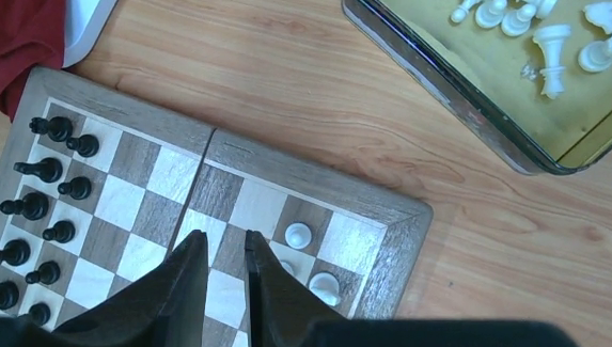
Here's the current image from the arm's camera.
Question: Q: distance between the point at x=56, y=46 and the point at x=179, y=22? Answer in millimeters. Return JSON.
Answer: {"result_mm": 87}

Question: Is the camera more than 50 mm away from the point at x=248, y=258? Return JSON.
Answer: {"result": true}

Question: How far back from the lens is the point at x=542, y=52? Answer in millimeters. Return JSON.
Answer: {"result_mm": 301}

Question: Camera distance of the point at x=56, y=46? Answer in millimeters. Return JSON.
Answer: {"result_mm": 282}

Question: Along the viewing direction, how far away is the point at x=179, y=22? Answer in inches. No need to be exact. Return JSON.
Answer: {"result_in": 13}

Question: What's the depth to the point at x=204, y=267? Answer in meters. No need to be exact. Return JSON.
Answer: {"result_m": 0.13}

